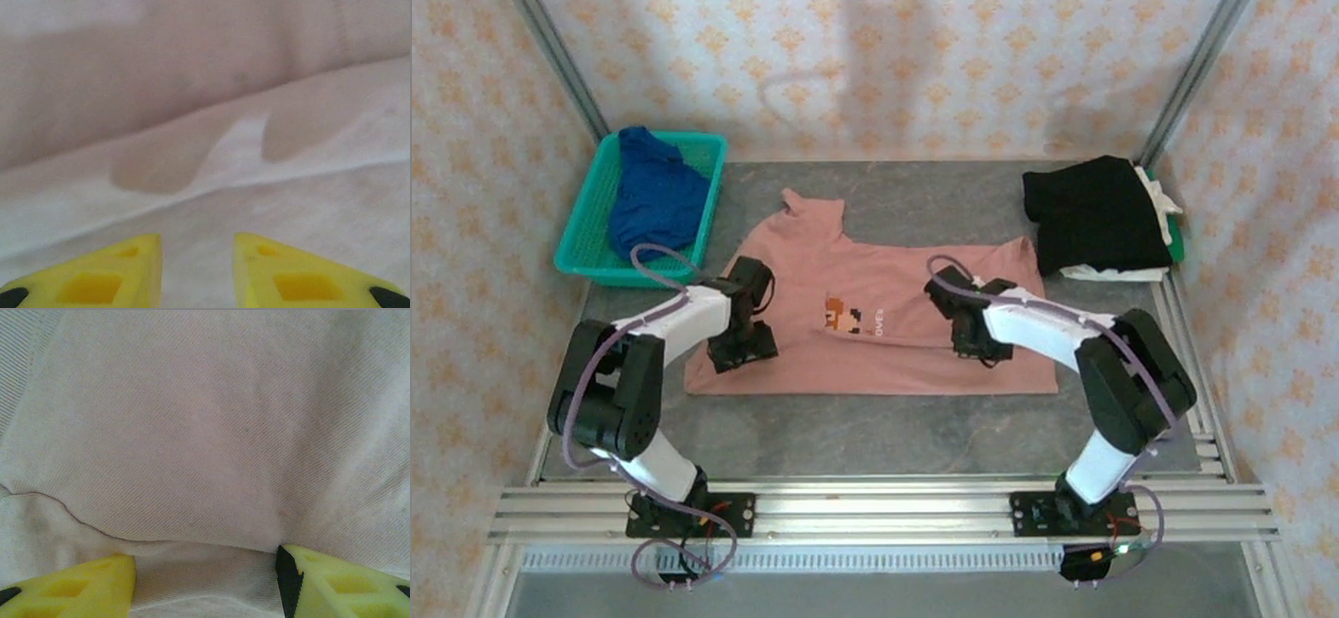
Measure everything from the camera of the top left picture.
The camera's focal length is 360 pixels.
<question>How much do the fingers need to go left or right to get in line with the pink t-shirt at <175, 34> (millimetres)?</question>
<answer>7 left</answer>
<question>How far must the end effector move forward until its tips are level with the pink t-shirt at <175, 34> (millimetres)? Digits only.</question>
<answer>40</answer>
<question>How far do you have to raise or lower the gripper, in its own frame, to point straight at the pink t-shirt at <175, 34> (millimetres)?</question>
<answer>46 up</answer>
